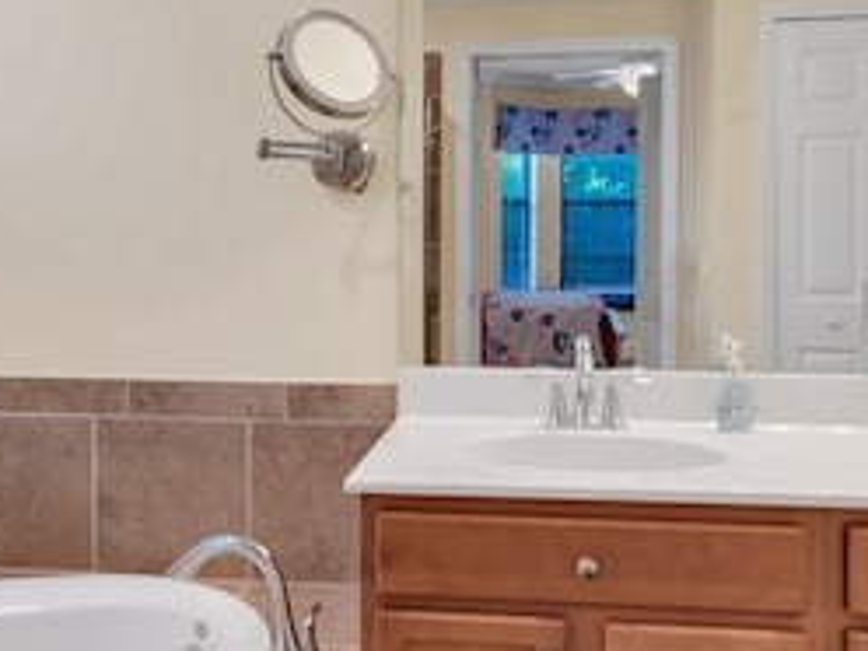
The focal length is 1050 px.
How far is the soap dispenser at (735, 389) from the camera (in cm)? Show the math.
Edges: (733, 336), (732, 432)
Real size ≈ 19.2 cm
Size in the image = √((733 − 732)² + (432 − 336)²) = 96 px
Depth = focal length × real size / size in the image = 1050 × 19.2 / 96 = 210.0 cm
